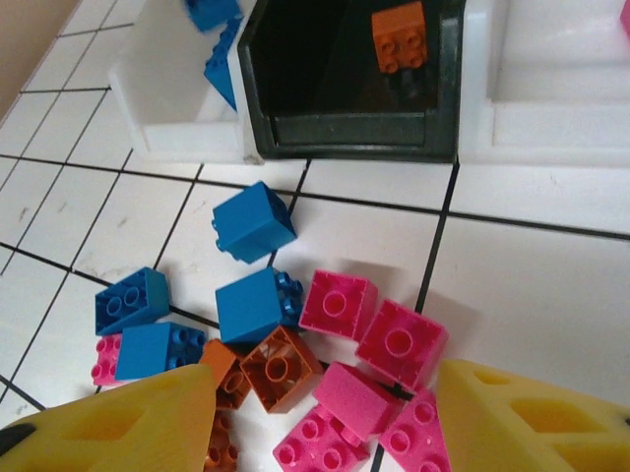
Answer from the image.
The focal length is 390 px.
### Move the jaws to point at the black container at pixel (345, 128): how far each way? Tell me briefly.
You'd go 1.4 cm to the right and 3.2 cm up.

### How far should I advance the hand so its fingertips are level with the orange brick at pixel (400, 36)? Tell me briefly.
I'd say 20.5 cm.

### find the forward offset of the black container at pixel (345, 128) from the fingertips along the tool axis
Tell me briefly.
Roughly 15.4 cm ahead of the tips.

### Is the orange brick at pixel (400, 36) found on the right side of the jaws from the camera's view?
Yes.

